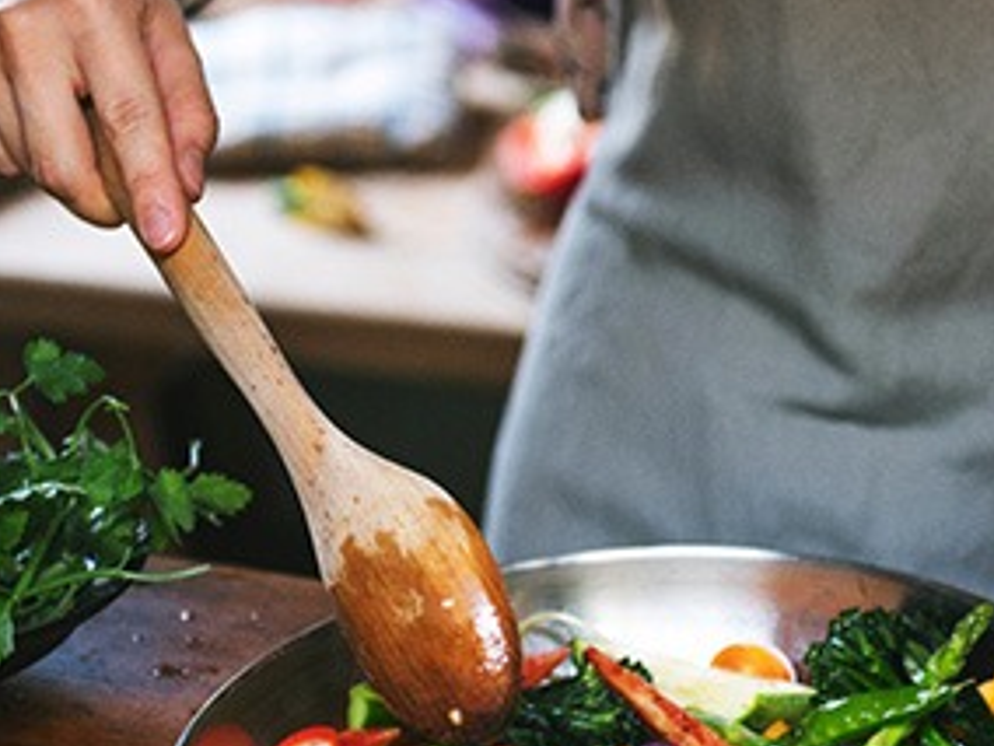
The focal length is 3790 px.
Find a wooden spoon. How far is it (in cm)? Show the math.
Pixel: (362, 520)
Edge pixels: (96, 127), (502, 723)
Size in the image = √((502 − 96)² + (723 − 127)²) = 721 px
Physical size ≈ 21.6 cm
Depth = focal length × physical size / size in the image = 3790 × 21.6 / 721 = 113.5 cm
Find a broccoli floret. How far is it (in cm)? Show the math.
Pixel: (575, 719)
Edge pixels: (512, 719), (645, 726)
Size in the image = √((645 − 512)² + (726 − 719)²) = 133 px
Physical size ≈ 4.1 cm
Depth = focal length × physical size / size in the image = 3790 × 4.1 / 133 = 116.8 cm
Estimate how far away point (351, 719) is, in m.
1.19
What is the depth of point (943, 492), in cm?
144.1
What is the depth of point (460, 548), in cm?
113.6
